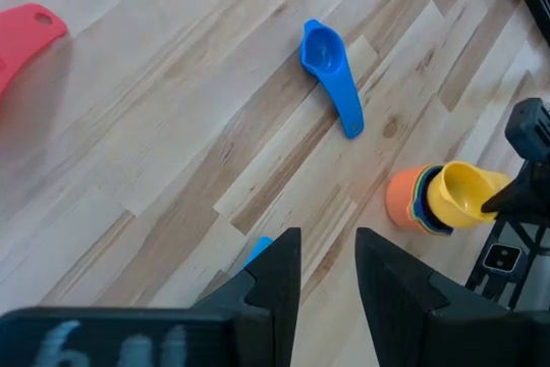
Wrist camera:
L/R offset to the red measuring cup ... 0.22 m left.
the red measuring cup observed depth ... 0.24 m.
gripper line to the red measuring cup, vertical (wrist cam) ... 0.08 m up.
